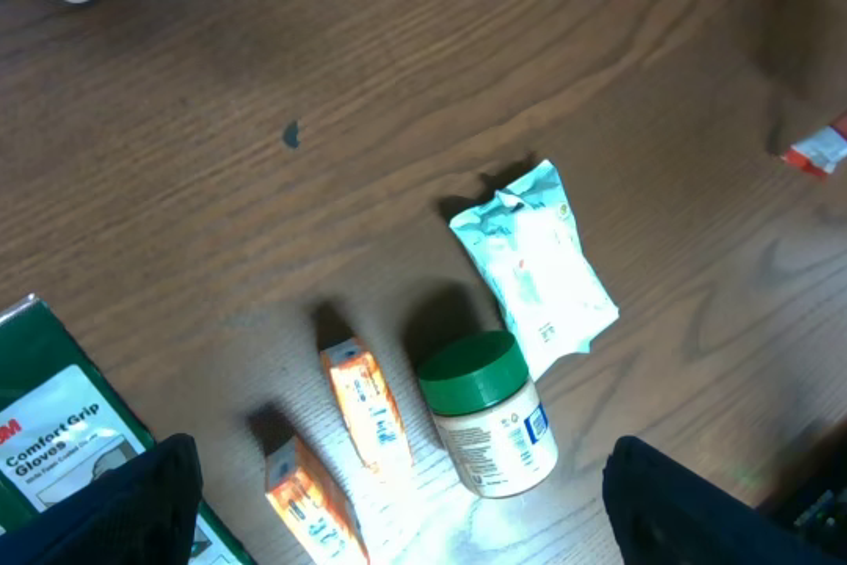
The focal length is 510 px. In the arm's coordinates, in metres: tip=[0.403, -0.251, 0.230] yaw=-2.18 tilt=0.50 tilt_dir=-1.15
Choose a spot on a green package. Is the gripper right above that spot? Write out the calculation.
Green package: pixel (16, 426)
Going straight down, the gripper lands at: (295, 325)
Offset right in the picture ≈ -0.152 m
Offset up in the picture ≈ -0.051 m
Picture right, in the arm's axes = (cos(yaw), sin(yaw)) = (cos(-2.18), sin(-2.18)) = (-0.572, -0.820)
Picture up, in the arm's axes = (-sin(yaw), cos(yaw)) = (0.820, -0.572)
Move = offset right × picture right + offset up × picture up = -0.152 × (-0.572, -0.820) + (-0.051) × (0.820, -0.572) = (0.045, 0.154) m
New position = tip + move = (0.403, -0.251) + (0.045, 0.154) = (0.448, -0.097) m
Distance to move = √(0.045² + 0.154²) = 0.160 m
Lined up (within 0.02 m)? 0.160 ≥ 0.02, so no
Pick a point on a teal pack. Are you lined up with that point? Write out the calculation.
Teal pack: pixel (518, 236)
Going straight down, the gripper lands at: (295, 325)
Offset right in the picture ≈ 0.137 m
Offset up in the picture ≈ 0.058 m
Picture right, in the arm's axes = (cos(yaw), sin(yaw)) = (cos(-2.18), sin(-2.18)) = (-0.572, -0.820)
Picture up, in the arm's axes = (-sin(yaw), cos(yaw)) = (0.820, -0.572)
Move = offset right × picture right + offset up × picture up = 0.137 × (-0.572, -0.820) + 0.058 × (0.820, -0.572) = (-0.031, -0.146) m
New position = tip + move = (0.403, -0.251) + (-0.031, -0.146) = (0.372, -0.397) m
Distance to move = √((-0.031)² + (-0.146)²) = 0.149 m
Lined up (within 0.02 m)? 0.149 ≥ 0.02, so no
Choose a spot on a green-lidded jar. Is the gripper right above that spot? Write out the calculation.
Green-lidded jar: pixel (477, 385)
Going straight down, the gripper lands at: (295, 325)
Offset right in the picture ≈ 0.095 m
Offset up in the picture ≈ -0.028 m
Picture right, in the arm's axes = (cos(yaw), sin(yaw)) = (cos(-2.18), sin(-2.18)) = (-0.572, -0.820)
Picture up, in the arm's axes = (-sin(yaw), cos(yaw)) = (0.820, -0.572)
Move = offset right × picture right + offset up × picture up = 0.095 × (-0.572, -0.820) + (-0.028) × (0.820, -0.572) = (-0.077, -0.062) m
New position = tip + move = (0.403, -0.251) + (-0.077, -0.062) = (0.326, -0.313) m
Distance to move = √((-0.077)² + (-0.062)²) = 0.099 m
Lined up (within 0.02 m)? 0.099 ≥ 0.02, so no
